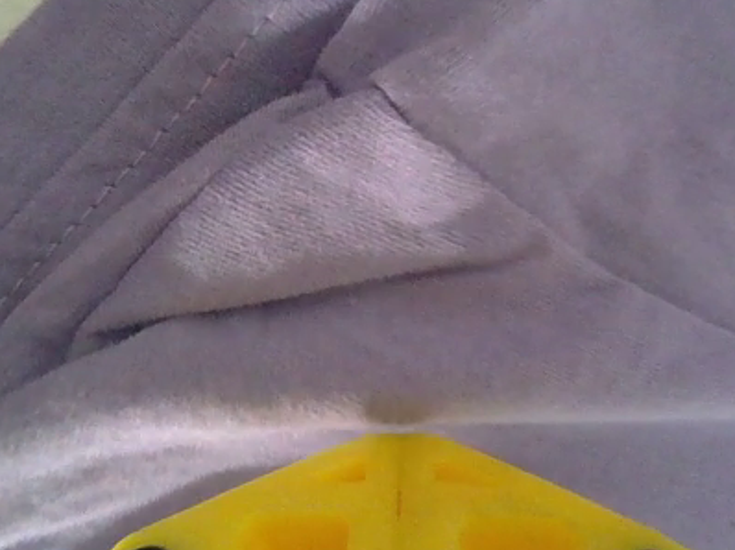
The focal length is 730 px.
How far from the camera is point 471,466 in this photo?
0.08 meters

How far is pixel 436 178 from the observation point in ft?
0.31

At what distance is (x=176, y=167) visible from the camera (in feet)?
0.29

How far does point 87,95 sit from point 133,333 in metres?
0.03

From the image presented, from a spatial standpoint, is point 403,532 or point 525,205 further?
point 525,205

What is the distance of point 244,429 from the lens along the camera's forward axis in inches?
3.53

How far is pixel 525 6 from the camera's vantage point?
9.2 centimetres

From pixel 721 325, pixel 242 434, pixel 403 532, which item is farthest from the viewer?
pixel 721 325

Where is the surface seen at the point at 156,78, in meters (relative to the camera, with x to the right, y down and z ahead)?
(-0.025, -0.024, 0.087)

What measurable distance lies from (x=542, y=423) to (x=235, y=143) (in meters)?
0.06

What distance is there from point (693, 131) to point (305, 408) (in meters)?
0.07

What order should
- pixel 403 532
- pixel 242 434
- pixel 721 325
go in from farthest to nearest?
pixel 721 325, pixel 242 434, pixel 403 532

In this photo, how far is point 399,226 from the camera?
92mm

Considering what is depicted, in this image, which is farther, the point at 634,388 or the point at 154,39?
the point at 634,388

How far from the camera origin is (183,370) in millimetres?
87

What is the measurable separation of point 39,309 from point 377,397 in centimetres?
4.3

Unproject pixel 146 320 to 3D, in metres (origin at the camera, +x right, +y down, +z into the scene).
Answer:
(-0.027, 0.006, 0.090)

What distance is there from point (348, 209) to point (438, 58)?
2.3 cm

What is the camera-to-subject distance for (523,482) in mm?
78

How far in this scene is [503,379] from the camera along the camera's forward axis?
98 mm

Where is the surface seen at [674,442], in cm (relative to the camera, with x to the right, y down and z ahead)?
(5.0, 2.7, 11.7)

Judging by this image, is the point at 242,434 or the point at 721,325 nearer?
the point at 242,434

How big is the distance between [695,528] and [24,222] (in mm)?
116
